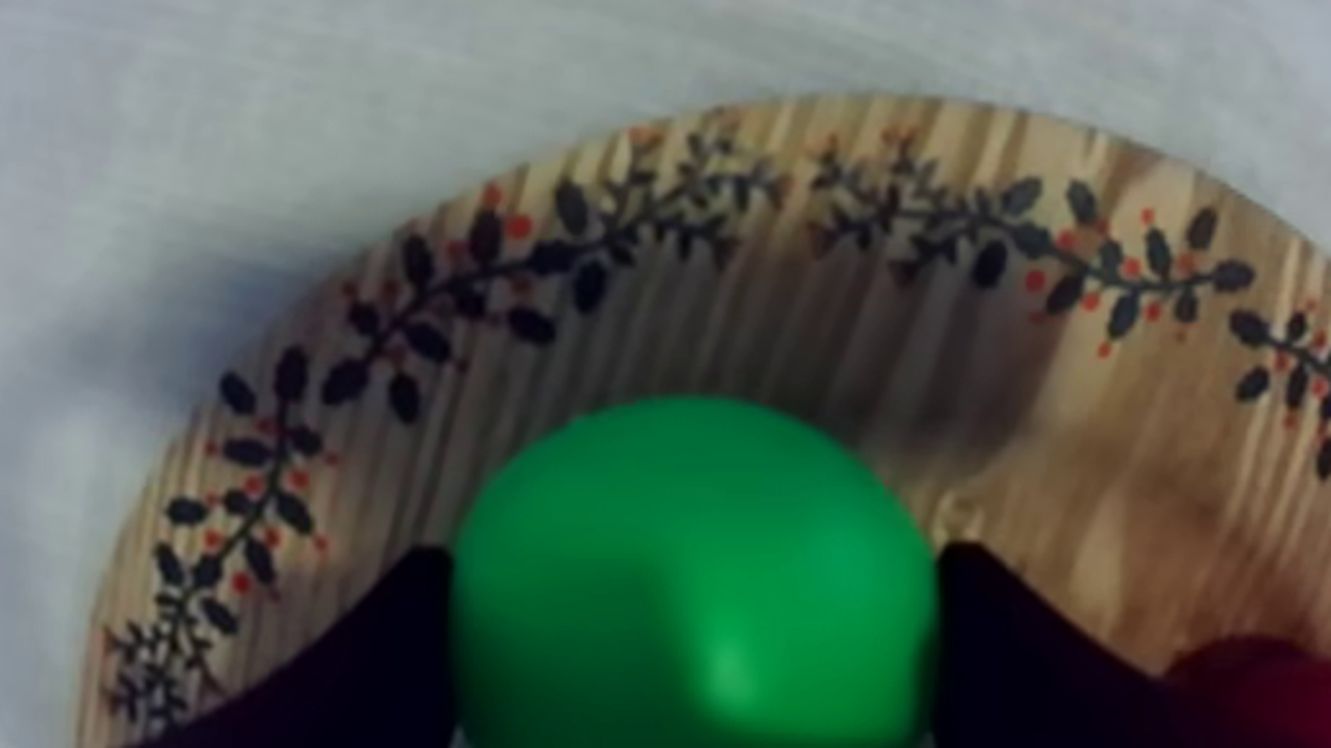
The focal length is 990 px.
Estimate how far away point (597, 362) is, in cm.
15.9
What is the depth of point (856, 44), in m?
0.161
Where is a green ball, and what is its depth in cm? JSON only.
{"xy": [692, 590], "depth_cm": 11.1}
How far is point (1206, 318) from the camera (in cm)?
15.9
